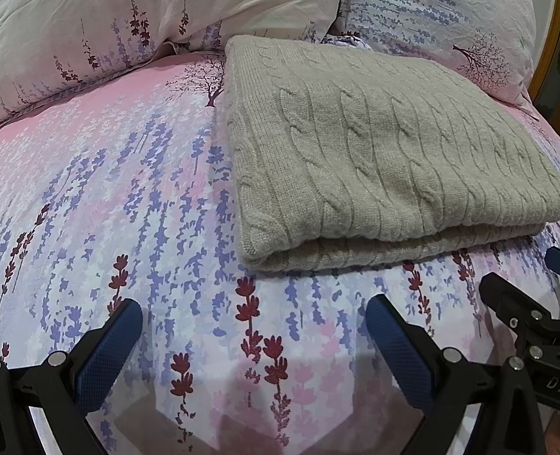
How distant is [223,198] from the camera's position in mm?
137

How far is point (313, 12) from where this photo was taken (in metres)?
0.23

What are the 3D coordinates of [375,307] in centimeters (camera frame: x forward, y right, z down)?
(10.1, 3.9, 3.2)

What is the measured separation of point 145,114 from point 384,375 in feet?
0.79

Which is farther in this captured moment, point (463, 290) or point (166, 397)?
point (463, 290)

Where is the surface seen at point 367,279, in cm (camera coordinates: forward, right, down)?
(12.2, 4.2, 2.5)

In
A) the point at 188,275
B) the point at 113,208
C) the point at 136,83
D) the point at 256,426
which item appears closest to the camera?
the point at 256,426

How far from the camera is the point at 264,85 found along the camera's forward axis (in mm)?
116

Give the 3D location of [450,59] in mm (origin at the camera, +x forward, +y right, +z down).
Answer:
(262, 244, -227)

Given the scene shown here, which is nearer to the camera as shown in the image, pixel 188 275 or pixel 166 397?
pixel 166 397

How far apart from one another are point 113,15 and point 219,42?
0.401ft

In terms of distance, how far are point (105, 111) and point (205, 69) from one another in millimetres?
108

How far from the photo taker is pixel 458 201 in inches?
4.31

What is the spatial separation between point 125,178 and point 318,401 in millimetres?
163

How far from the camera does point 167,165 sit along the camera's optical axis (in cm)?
15.4

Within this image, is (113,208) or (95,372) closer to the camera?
(95,372)

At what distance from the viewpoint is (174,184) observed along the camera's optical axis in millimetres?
145

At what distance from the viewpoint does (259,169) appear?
0.326 feet

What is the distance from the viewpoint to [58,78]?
19.3 centimetres

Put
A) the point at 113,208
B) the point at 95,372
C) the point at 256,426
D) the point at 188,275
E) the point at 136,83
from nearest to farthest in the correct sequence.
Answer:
the point at 95,372 < the point at 256,426 < the point at 188,275 < the point at 113,208 < the point at 136,83

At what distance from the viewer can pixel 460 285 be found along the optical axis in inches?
4.82

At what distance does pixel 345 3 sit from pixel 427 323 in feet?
1.20

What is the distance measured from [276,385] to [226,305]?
0.129 feet
